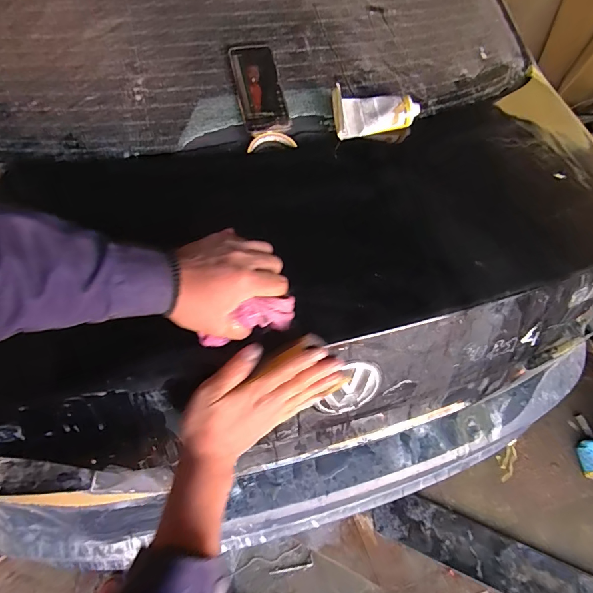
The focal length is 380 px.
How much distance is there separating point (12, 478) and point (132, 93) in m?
0.634

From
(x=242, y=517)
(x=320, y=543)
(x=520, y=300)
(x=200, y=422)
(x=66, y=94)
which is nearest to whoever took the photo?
(x=200, y=422)

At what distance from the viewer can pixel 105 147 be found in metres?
0.599

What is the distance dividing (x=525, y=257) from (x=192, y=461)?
20.46 inches

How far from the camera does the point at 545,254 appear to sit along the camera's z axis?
552mm

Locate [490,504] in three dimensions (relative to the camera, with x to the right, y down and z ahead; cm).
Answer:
(68.1, 72.7, 132.6)

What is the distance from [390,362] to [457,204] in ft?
0.871

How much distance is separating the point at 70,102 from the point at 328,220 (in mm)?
463

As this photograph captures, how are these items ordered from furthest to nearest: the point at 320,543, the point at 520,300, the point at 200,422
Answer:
the point at 320,543 → the point at 520,300 → the point at 200,422

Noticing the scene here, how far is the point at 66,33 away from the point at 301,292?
605mm

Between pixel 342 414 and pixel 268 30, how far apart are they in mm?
659

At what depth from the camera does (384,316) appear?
486mm

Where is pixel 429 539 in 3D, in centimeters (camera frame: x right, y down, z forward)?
(43.5, 79.4, 123.7)

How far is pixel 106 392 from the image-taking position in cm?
43.1

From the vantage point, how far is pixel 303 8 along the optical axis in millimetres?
680

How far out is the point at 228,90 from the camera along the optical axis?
0.628 m

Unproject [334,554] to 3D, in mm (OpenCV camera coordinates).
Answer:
(122, 820, 1205)

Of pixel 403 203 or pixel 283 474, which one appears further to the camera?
pixel 283 474

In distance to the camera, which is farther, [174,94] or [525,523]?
[525,523]

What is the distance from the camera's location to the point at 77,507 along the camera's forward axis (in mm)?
671

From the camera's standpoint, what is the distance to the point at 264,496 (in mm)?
719

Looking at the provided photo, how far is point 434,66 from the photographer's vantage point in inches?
28.13

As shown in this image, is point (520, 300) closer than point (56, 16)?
Yes
